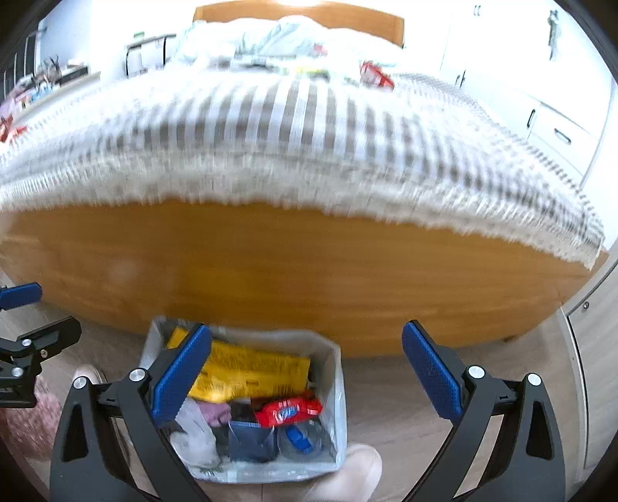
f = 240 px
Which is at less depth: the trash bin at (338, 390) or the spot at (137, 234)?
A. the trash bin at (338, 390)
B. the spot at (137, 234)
B
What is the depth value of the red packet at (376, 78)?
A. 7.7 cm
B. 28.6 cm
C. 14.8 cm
B
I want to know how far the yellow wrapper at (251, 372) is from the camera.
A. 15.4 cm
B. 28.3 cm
B
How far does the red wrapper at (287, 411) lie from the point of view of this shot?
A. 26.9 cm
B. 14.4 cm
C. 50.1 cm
A
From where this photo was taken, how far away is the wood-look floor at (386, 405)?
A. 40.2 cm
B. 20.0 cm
A
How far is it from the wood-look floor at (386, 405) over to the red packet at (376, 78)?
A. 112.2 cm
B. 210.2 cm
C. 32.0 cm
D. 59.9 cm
D
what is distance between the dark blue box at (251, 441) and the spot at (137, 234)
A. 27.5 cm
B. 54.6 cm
A
